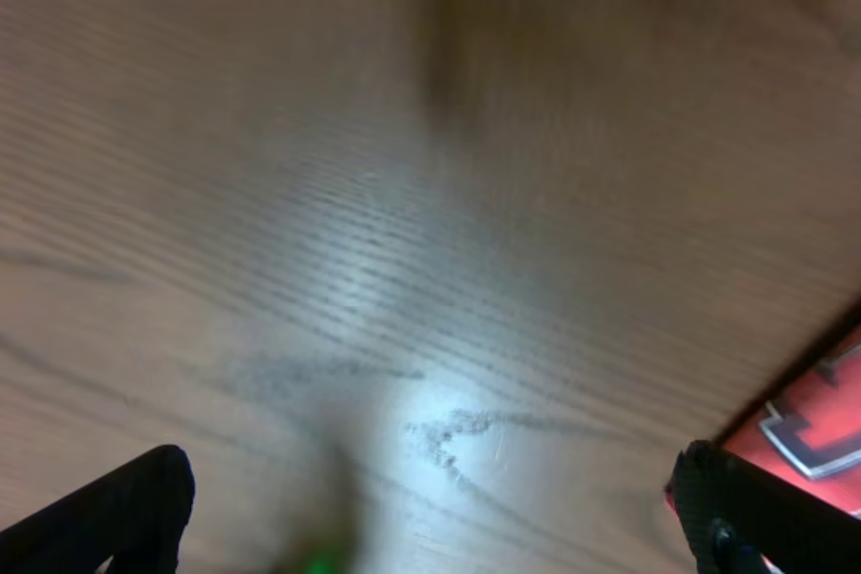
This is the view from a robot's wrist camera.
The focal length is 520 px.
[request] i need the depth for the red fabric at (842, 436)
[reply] roughly 20.7 cm
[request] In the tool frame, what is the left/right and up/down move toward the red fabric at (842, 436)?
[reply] 16.6 cm right, 7.2 cm down
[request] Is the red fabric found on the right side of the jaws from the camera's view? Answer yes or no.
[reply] yes
